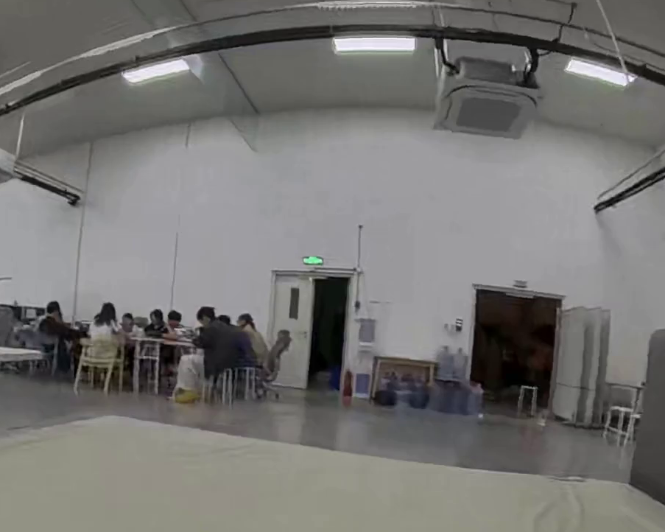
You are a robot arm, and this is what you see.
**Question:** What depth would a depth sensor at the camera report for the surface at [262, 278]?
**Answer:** 749 centimetres

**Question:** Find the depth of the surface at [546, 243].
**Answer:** 712 centimetres

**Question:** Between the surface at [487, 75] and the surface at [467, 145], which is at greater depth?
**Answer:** the surface at [467, 145]

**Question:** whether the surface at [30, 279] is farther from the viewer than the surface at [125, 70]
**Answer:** yes

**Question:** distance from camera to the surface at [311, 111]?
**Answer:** 794 centimetres

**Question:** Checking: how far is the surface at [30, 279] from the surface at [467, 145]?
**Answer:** 970 centimetres

